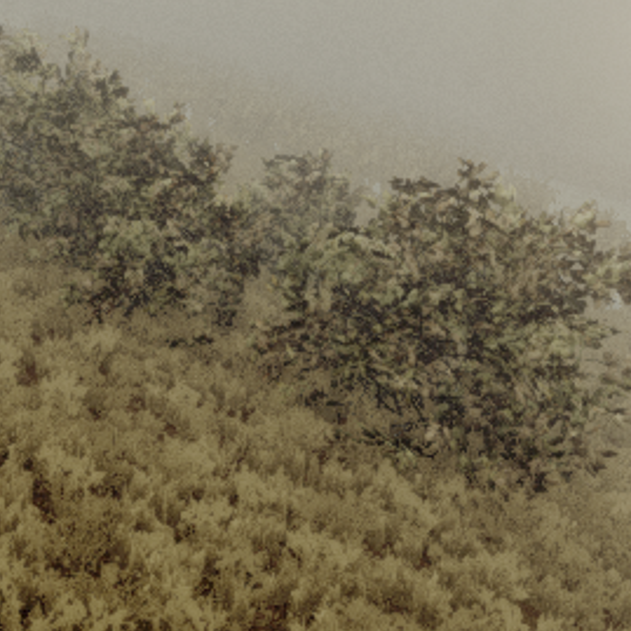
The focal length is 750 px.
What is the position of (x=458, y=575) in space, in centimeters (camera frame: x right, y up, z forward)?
(125, -234, 809)

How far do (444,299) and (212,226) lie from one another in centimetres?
330

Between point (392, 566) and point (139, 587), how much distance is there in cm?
286

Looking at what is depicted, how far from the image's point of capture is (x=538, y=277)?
8212 millimetres

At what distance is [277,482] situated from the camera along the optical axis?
26.9 feet

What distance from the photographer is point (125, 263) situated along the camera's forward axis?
31.5 ft

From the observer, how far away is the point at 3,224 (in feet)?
38.2

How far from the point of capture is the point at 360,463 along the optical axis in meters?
9.10

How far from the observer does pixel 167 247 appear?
10.0 metres

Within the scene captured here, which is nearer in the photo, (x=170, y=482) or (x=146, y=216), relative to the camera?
(x=170, y=482)

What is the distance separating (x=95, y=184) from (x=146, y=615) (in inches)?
256

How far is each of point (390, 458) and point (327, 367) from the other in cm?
156

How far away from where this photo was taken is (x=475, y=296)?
9.80 m

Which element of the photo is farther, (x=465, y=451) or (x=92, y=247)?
(x=92, y=247)

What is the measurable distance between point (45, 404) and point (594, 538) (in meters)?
6.16

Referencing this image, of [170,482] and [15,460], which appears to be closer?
[15,460]

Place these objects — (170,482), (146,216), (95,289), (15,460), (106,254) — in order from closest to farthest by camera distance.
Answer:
(15,460), (170,482), (106,254), (146,216), (95,289)

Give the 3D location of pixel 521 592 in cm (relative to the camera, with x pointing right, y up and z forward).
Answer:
(176, -237, 788)

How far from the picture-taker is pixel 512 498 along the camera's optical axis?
9.51 metres

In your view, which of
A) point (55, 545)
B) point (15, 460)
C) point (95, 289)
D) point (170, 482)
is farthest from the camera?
point (95, 289)
